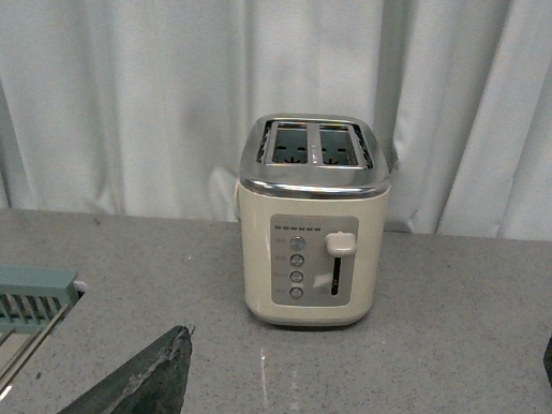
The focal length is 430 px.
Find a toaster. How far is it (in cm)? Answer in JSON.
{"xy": [311, 197], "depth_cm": 39.1}
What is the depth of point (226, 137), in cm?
65.1
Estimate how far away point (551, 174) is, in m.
0.639
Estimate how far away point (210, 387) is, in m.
0.420
